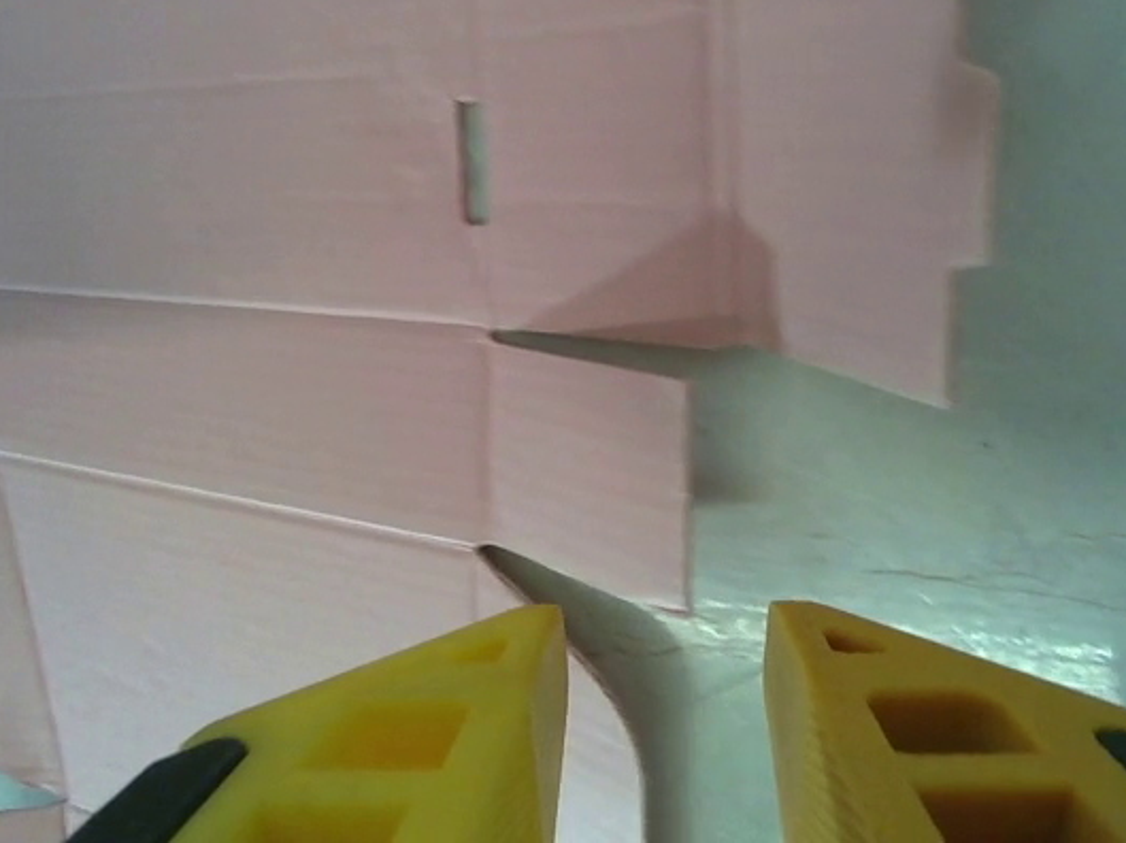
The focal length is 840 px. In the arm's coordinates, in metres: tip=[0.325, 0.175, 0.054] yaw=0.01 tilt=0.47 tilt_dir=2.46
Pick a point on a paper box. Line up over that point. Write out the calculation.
Paper box: at (350, 98)
Where the gripper would land: (762, 514)
Gap right in the image ≈ -0.073 m
Gap up in the image ≈ 0.068 m
Image right, in the arm's axes = (cos(yaw), sin(yaw)) = (cos(0.01), sin(0.01)) = (1.000, 0.010)
Image up, in the arm's axes = (-sin(yaw), cos(yaw)) = (-0.010, 1.000)
Move = gap right × image right + gap up × image up = -0.073 × (1.000, 0.010) + 0.068 × (-0.010, 1.000) = (-0.074, 0.067) m
Goal = tip + move = (0.325, 0.175) + (-0.074, 0.067) = (0.251, 0.242) m
Length of the move = √((-0.074)² + 0.067²) = 0.100 m
Lined up before the move (within 0.02 m)? 0.100 ≥ 0.02, so no
